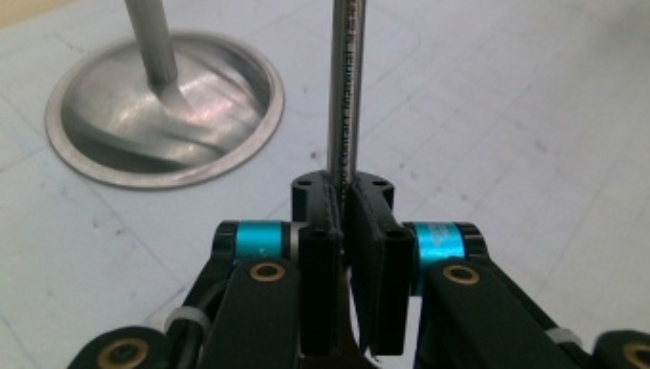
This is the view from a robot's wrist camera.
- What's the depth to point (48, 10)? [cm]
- 31.6 cm.
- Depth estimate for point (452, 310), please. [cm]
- 6.3 cm.
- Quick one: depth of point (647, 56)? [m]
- 0.351 m.
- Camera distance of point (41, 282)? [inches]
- 7.3 in.
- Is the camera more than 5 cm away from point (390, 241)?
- Yes.
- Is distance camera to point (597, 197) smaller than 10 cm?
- No.
